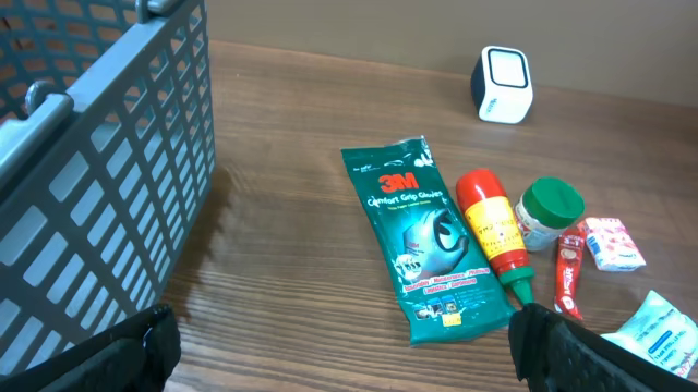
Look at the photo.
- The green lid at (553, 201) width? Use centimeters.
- approx. 6.5cm
